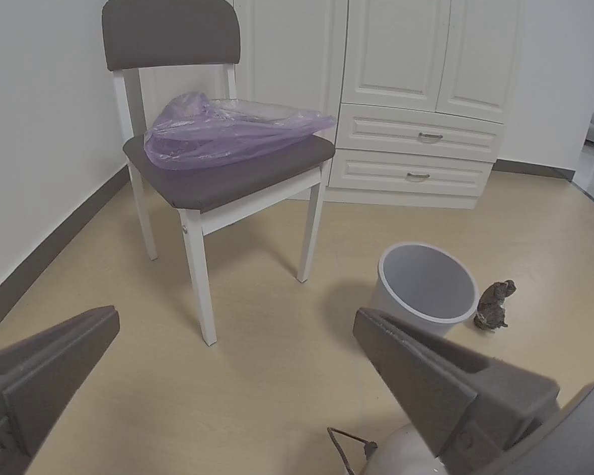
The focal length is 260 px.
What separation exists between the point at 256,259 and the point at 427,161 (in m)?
0.827

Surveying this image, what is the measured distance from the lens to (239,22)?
2.248 feet

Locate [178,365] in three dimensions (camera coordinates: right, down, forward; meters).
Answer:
(-0.262, 0.315, 0.560)

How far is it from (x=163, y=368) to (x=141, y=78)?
3.301 feet

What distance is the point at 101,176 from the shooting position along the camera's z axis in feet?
3.001

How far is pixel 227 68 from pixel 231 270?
2.060 ft

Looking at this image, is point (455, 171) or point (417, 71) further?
point (455, 171)

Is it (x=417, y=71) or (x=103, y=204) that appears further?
(x=103, y=204)

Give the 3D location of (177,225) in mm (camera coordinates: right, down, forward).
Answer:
(-462, -36, 952)

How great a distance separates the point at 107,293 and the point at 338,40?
44.44 inches

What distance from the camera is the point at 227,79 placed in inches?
25.87

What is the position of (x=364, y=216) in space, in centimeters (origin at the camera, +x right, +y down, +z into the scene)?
(29.2, -8.4, 113.7)

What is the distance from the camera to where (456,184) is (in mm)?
1156

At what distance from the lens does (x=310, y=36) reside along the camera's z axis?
29.11 inches

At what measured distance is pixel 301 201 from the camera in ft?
3.897

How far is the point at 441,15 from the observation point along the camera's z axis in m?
0.700

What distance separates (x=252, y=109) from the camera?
0.581 metres

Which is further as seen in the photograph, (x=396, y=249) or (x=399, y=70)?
(x=399, y=70)

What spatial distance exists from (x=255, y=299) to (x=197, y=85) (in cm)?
78.9

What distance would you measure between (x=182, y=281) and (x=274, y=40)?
86.8 cm

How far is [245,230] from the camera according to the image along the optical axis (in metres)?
0.984

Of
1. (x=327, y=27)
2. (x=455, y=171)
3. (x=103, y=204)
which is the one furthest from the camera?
(x=455, y=171)

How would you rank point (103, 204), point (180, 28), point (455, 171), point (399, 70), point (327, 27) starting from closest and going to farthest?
point (180, 28), point (327, 27), point (399, 70), point (103, 204), point (455, 171)
